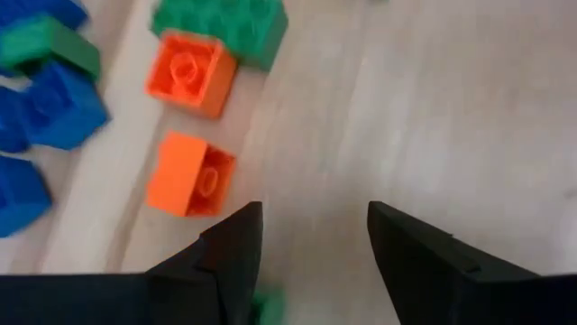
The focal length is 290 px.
In camera coordinates, pixel (361, 207) has a depth of 5.1 inches.
Between pixel (60, 180) and pixel (81, 180), the distance is 0.6 inches.
When pixel (60, 180) and pixel (524, 36) are compared by distance to the camera, the closer is pixel (524, 36).
In this image, the depth of pixel (469, 116) is roughly 5.0 inches.
The distance between the lens and pixel (324, 66) is 5.7 inches.
The range from the camera to pixel (81, 180) is 6.4 inches.
Pixel (224, 148) lies at roughly 5.8 inches from the camera.
